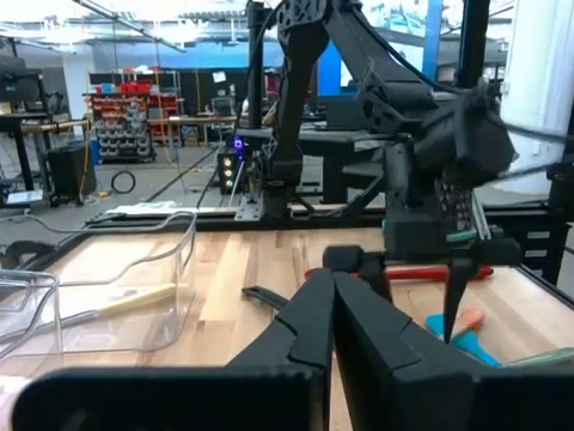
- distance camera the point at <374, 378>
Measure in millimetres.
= 68
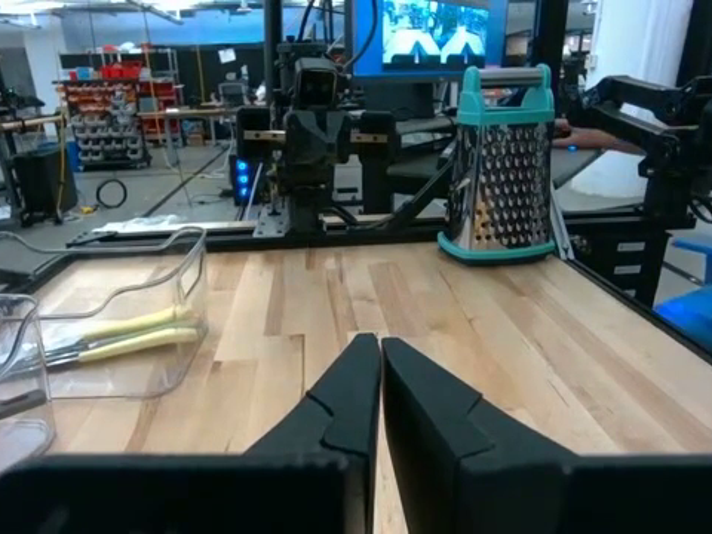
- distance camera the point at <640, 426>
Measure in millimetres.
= 298
